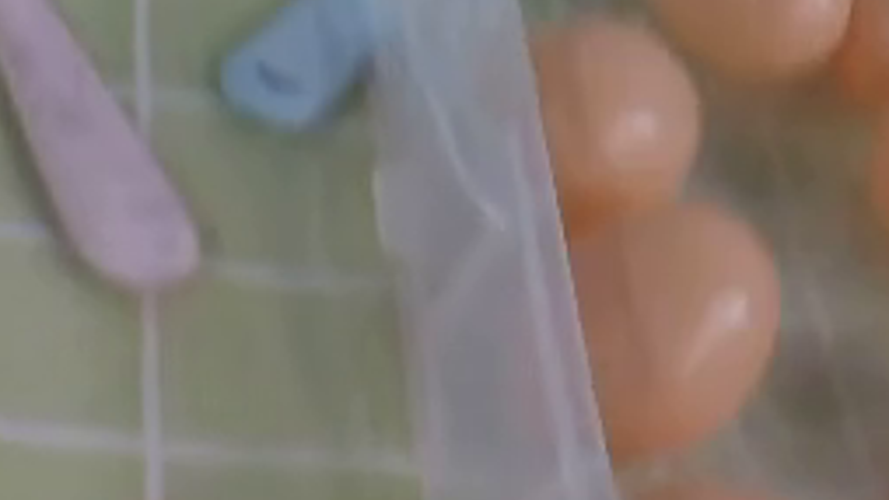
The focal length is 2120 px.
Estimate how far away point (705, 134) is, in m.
0.429
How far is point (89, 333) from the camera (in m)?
0.336
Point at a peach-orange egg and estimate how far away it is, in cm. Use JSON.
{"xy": [677, 288], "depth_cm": 34.8}
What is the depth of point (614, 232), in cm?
36.1
